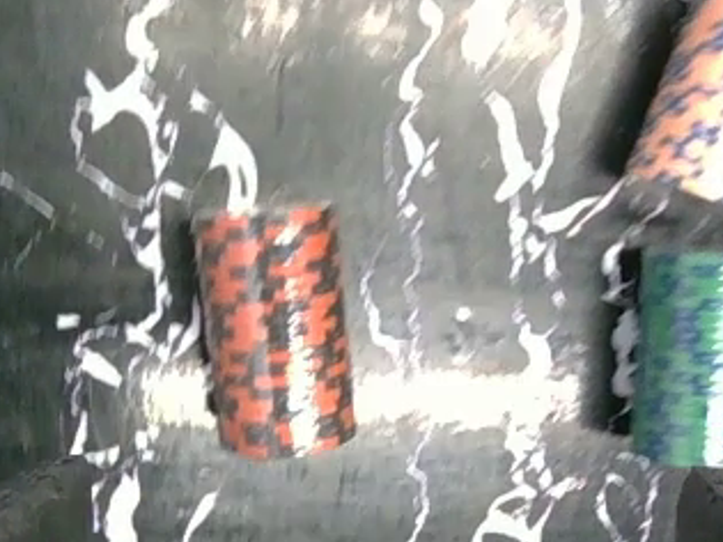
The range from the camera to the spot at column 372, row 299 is 0.311m.
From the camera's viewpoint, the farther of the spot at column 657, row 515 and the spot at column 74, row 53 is the spot at column 657, row 515.
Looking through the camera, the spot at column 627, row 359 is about 0.334m away.
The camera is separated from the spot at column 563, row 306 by 0.326m.
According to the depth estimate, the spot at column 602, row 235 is 0.327m from the camera.
